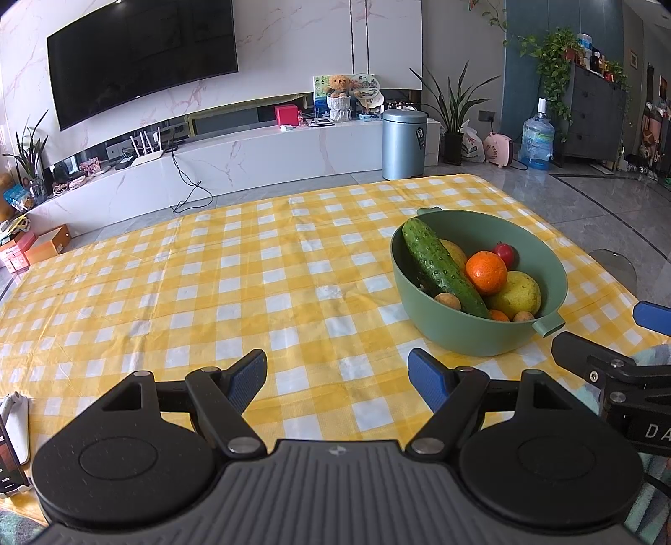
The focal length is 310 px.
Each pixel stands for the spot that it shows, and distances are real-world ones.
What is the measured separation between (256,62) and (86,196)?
4.268 ft

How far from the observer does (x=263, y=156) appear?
1.627m

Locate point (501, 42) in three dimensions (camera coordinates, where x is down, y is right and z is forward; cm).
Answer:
(-183.6, 127.9, 164.0)

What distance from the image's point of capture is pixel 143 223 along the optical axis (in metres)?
1.500

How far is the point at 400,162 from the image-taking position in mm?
1613

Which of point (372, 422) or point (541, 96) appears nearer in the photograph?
point (372, 422)

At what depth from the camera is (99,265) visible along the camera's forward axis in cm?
46.8

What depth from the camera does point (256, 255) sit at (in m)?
0.457

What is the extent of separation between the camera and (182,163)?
150.1cm

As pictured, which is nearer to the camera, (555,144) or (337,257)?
(337,257)

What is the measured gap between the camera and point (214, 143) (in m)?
1.535

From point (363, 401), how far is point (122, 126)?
2085mm

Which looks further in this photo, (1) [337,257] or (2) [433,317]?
(1) [337,257]

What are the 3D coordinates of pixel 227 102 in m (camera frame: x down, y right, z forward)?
(-1.073, -0.655, 1.587)

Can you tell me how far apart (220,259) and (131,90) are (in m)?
1.672

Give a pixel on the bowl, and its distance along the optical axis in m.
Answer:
[436,323], 0.265 m

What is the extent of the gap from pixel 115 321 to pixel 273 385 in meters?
0.260

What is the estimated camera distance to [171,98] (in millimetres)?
1450
